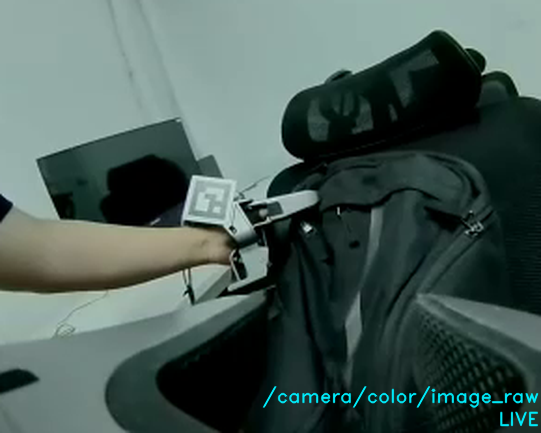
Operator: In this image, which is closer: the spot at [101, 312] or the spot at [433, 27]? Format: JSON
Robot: {"value": "spot at [101, 312]"}
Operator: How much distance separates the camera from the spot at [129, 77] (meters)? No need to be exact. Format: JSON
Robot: {"value_m": 1.4}
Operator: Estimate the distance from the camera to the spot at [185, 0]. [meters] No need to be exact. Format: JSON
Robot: {"value_m": 1.4}
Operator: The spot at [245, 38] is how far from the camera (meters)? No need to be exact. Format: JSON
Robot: {"value_m": 1.4}
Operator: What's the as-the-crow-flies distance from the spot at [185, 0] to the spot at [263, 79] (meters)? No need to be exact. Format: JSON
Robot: {"value_m": 0.8}
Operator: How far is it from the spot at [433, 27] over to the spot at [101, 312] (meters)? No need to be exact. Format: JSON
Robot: {"value_m": 1.7}
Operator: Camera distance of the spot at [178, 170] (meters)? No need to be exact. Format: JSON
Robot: {"value_m": 1.3}
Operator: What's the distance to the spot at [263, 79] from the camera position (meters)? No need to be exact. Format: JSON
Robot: {"value_m": 1.4}
